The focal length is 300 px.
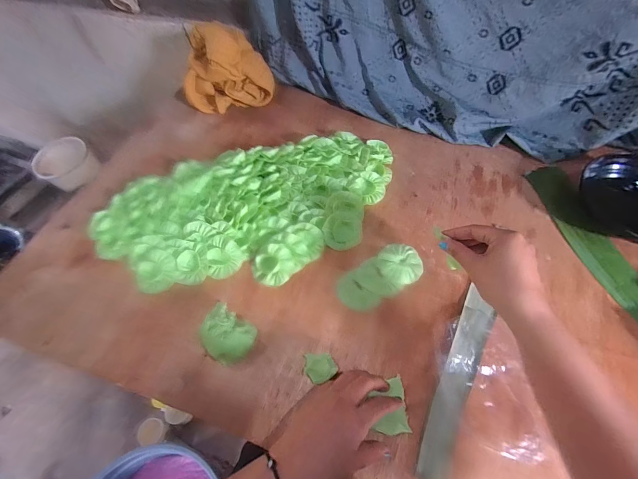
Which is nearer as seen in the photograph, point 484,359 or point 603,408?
point 603,408

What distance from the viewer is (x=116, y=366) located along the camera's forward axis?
427 millimetres

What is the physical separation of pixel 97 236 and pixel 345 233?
18.14 inches

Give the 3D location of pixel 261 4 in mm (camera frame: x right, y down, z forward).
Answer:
(-124, -502, 643)

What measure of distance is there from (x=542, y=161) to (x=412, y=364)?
0.49 metres

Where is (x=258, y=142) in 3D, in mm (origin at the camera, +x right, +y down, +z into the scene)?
(-141, -224, 696)

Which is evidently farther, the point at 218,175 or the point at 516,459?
the point at 218,175

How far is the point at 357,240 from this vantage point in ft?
1.70

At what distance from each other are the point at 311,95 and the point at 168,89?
45.2cm

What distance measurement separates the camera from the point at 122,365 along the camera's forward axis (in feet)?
1.40

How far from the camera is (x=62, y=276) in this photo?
512 mm

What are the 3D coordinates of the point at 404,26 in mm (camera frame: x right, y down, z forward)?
(172, -429, 608)

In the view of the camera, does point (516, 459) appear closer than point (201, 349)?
Yes

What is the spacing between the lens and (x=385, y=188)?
0.58 meters

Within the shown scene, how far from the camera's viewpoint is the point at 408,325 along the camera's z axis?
436 mm

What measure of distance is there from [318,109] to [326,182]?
0.807 feet

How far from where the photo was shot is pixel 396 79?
2.184 feet

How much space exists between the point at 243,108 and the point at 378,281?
54.9cm

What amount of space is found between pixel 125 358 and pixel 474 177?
26.23 inches

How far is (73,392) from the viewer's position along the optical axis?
1.06m

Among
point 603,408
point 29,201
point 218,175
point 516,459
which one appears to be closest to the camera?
point 603,408

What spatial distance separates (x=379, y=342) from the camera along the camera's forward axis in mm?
431

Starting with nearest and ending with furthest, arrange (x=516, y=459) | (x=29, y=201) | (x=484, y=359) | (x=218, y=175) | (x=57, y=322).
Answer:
(x=516, y=459)
(x=484, y=359)
(x=57, y=322)
(x=218, y=175)
(x=29, y=201)
